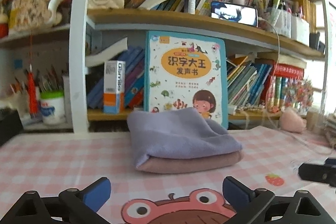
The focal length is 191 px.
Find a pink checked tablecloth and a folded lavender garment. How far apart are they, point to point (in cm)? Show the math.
Pink checked tablecloth: at (53, 161), depth ≈ 31.8 cm
Folded lavender garment: at (180, 135), depth ≈ 30.8 cm
Difference in the image plane ≈ 24.7 cm
Depth difference = 31.8 - 30.8 = 1.0 cm
Total distance = √(difference in the image plane² + depth difference²) = √(24.7² + 1.0²) = 24.7 cm
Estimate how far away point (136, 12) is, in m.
0.418
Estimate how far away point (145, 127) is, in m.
0.332
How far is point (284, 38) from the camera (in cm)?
49.9
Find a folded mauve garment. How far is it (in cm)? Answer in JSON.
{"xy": [192, 165], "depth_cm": 30.7}
